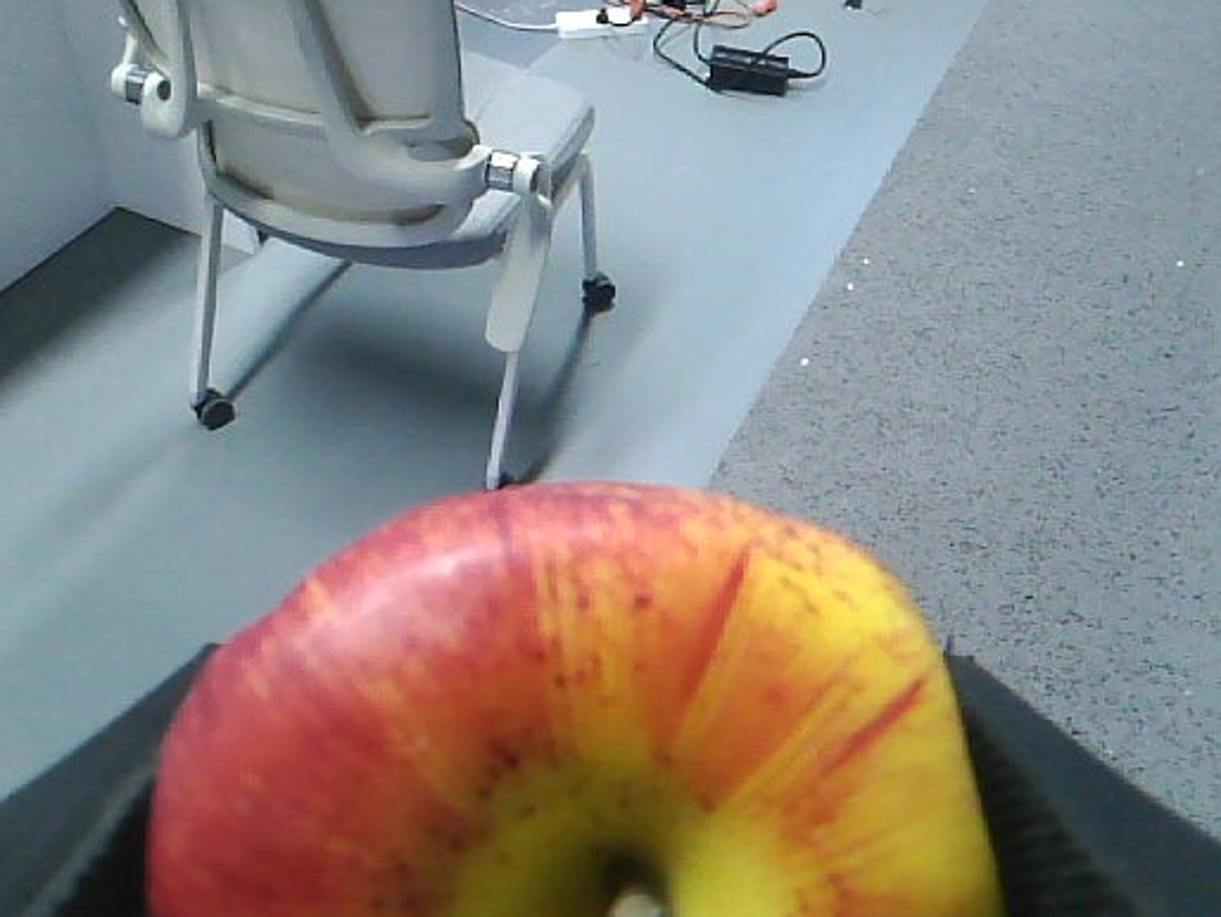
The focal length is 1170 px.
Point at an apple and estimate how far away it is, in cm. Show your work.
Position in the image: (583, 766)
Opposite edges: (160, 766), (968, 766)
Span in pixels = 968 − 160 = 808 px
Real span ≈ 6.1 cm
Distance = focal length × real span / span in pixels = 1170 × 6.1 / 808 = 8.8 cm
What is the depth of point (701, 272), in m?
2.169
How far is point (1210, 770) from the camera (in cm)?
54.3
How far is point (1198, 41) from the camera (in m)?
1.053
